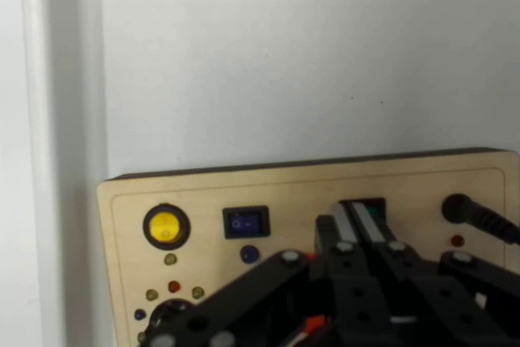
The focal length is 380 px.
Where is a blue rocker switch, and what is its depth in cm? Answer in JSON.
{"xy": [246, 223], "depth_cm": 17.3}
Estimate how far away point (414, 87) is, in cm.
19.0
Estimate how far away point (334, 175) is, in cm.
16.9
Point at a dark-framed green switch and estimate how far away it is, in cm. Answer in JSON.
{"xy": [374, 211], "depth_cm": 16.9}
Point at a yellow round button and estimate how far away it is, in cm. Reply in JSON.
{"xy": [164, 228], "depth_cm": 17.6}
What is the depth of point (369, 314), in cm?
9.0
